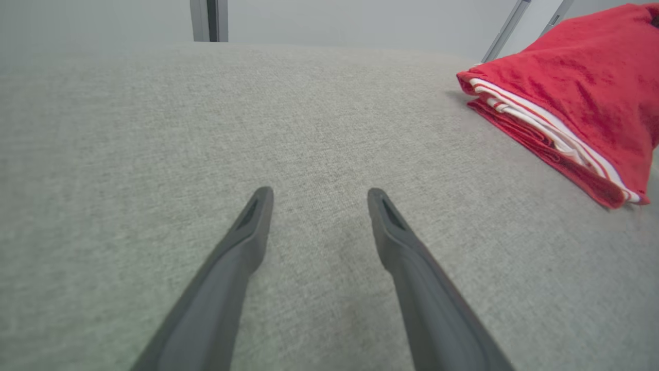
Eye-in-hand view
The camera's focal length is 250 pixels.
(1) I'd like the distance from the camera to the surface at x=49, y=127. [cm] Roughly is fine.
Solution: 13 centimetres
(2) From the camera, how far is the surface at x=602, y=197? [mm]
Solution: 182 millimetres
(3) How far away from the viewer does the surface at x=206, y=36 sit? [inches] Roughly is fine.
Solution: 20 inches
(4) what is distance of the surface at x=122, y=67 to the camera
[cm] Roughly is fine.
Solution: 18 centimetres
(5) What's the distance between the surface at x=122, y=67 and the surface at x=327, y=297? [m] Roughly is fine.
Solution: 0.21 metres
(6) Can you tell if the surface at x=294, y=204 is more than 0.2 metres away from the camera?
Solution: nope
